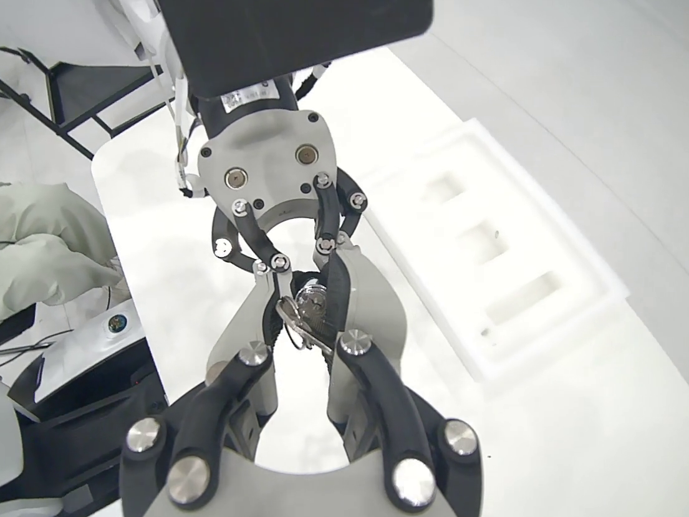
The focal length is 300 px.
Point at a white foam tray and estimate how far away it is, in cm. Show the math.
Position in the image: (508, 279)
Opposite edges: (420, 148), (559, 346)
Size in pixels = √((559 − 420)² + (346 − 148)²) = 242 px
Actual size ≈ 30.7 cm
Distance from the camera = focal length × actual size ÷ size in pixels = 300 × 30.7 ÷ 242 = 38.1 cm
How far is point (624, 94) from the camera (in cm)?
101.3
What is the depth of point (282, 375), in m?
0.40
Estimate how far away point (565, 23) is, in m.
1.13
